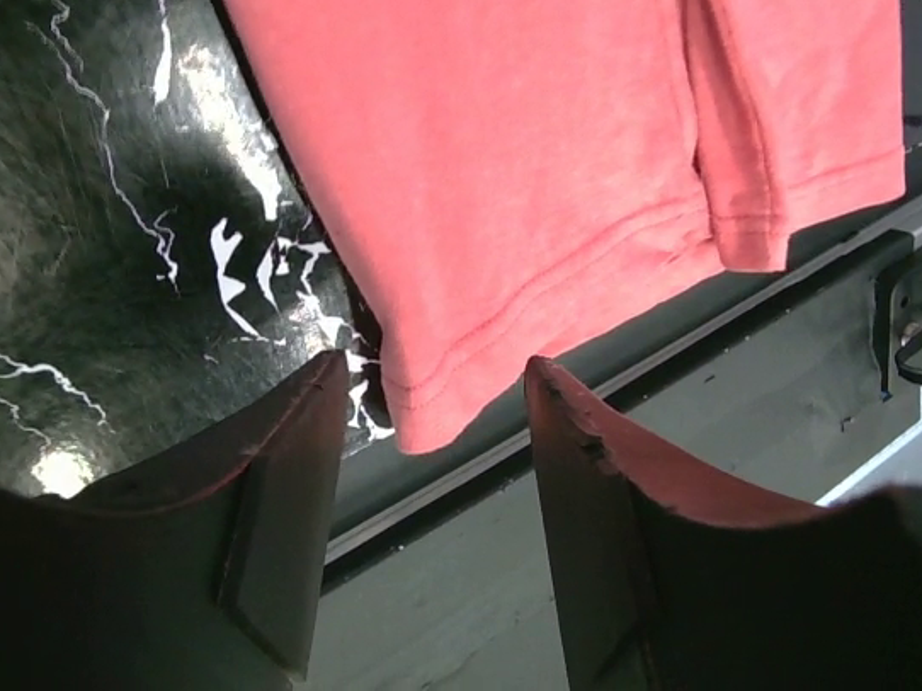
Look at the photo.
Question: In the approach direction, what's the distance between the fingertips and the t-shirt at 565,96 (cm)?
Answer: Roughly 9.9 cm

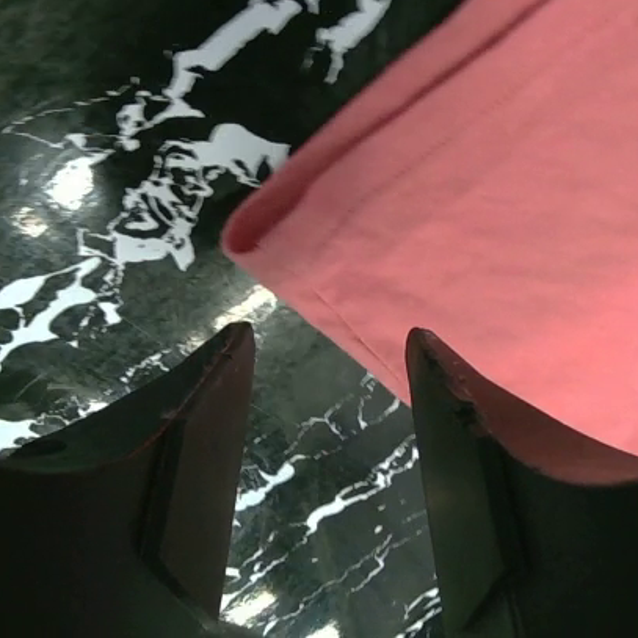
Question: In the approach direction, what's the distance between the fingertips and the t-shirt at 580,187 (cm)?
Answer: Roughly 5.1 cm

